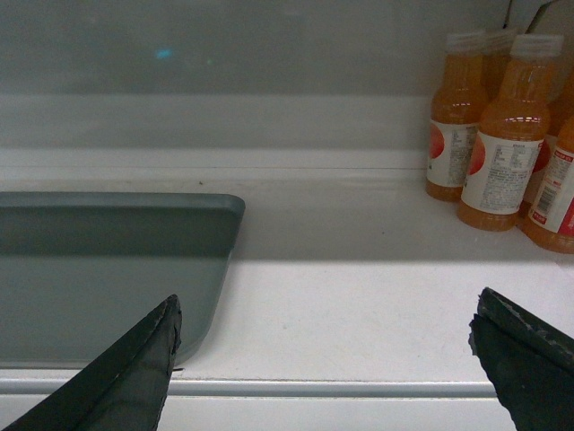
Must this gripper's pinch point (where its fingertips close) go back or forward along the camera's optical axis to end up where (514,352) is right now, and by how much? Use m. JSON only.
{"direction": "back", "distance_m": 0.019}

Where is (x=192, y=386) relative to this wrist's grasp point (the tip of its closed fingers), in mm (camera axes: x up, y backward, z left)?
(-87, -134, 76)

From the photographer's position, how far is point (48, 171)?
52.9 centimetres

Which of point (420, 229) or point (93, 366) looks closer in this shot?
point (93, 366)

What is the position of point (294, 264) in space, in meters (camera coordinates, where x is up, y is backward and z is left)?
(-0.042, -0.352, -0.001)

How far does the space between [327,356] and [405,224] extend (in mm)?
222

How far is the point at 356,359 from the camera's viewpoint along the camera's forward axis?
25.3 centimetres

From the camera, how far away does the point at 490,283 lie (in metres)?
0.330

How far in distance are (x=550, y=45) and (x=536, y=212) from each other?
0.165m

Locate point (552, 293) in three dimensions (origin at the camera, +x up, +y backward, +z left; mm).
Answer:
(-65, -319, -233)

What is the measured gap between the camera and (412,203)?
18.49 inches

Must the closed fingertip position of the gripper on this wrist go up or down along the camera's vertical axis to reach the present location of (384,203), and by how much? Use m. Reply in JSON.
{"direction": "up", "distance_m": 0.046}

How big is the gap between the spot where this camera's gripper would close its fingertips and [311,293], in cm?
21.8

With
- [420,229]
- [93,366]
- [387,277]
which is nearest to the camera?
[93,366]

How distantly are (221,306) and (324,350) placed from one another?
0.094m

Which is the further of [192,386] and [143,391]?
[192,386]

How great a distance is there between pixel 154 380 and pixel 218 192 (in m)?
0.427

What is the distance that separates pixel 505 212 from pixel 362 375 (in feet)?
0.869

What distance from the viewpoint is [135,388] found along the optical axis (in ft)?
0.244

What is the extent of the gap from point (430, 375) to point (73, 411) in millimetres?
235

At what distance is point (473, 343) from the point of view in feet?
0.328

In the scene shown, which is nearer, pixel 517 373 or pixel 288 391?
pixel 517 373

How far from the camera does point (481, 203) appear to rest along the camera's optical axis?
15.63 inches

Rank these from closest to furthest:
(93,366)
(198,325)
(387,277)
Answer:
(93,366)
(198,325)
(387,277)

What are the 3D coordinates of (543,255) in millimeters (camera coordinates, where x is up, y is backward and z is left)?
(-36, -367, -258)

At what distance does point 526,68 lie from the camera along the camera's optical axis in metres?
0.340

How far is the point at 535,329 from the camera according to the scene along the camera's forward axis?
0.267 ft
